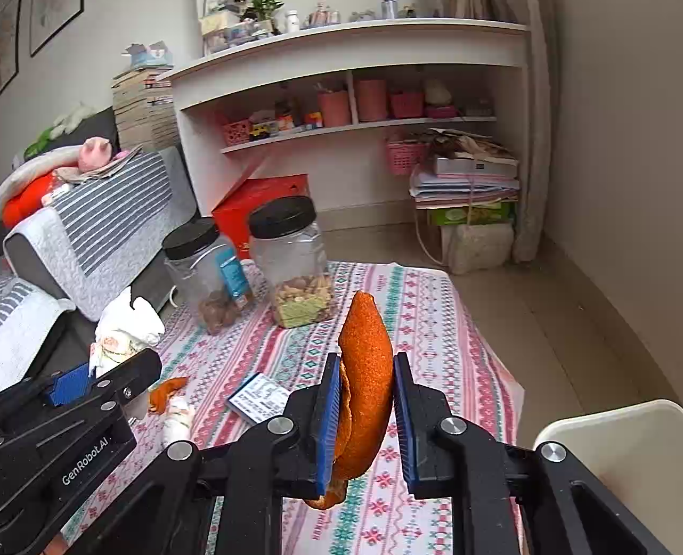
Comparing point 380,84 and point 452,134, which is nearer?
point 452,134

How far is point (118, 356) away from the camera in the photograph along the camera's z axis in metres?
0.143

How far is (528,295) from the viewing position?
32.53 inches

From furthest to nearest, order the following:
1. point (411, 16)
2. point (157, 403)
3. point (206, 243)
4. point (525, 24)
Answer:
point (411, 16)
point (525, 24)
point (206, 243)
point (157, 403)

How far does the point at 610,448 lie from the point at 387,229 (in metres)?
1.133

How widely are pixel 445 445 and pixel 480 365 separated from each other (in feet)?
1.105

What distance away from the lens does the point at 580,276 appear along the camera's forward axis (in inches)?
29.17

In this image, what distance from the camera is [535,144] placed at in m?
0.731

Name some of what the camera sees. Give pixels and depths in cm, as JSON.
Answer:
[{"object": "curved orange peel", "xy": [366, 329], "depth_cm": 11.8}]

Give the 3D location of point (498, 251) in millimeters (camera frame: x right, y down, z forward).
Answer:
(477, -81, 919)

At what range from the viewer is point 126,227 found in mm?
835

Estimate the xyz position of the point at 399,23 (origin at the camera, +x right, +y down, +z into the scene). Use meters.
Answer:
(0.121, -0.597, 0.589)

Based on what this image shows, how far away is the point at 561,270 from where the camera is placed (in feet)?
2.718

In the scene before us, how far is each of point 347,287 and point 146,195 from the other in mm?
819

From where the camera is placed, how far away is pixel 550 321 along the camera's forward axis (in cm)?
72.6

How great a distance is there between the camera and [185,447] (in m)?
0.066

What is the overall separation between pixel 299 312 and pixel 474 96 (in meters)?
0.987
